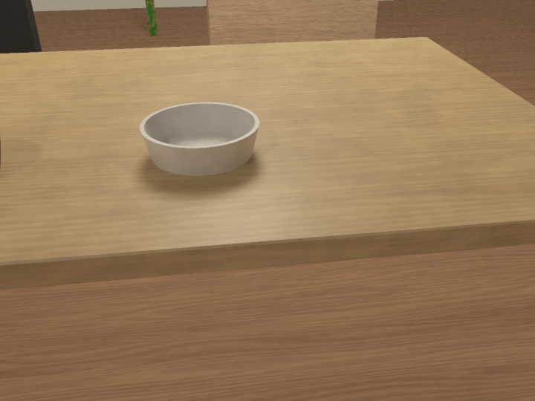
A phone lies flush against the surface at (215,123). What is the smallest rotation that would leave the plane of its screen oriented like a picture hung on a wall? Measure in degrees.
13°
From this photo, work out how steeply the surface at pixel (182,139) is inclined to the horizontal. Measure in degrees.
1°
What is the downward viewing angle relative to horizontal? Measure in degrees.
31°
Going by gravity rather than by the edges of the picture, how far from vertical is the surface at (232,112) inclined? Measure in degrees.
13°
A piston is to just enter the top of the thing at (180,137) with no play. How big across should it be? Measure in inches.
5 in
